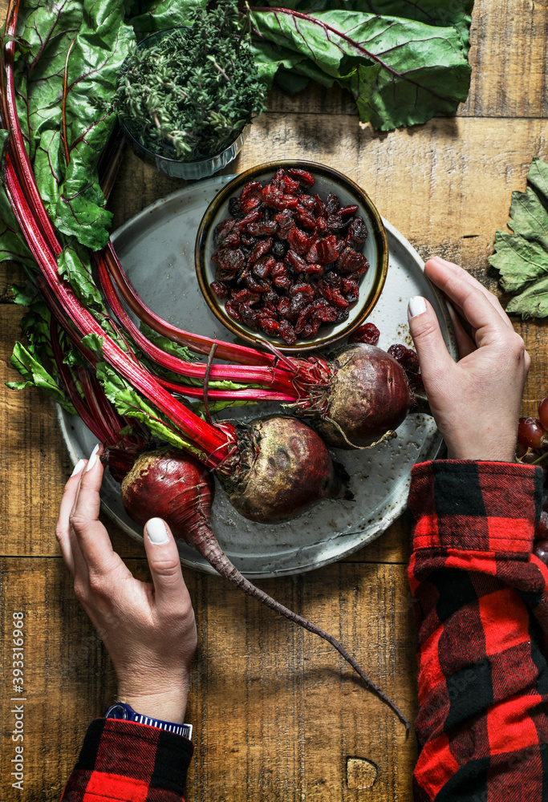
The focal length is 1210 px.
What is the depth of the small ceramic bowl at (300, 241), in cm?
78.3
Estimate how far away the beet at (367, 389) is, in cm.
77.6
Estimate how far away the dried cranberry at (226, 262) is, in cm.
78.3
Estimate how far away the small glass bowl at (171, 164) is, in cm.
78.3
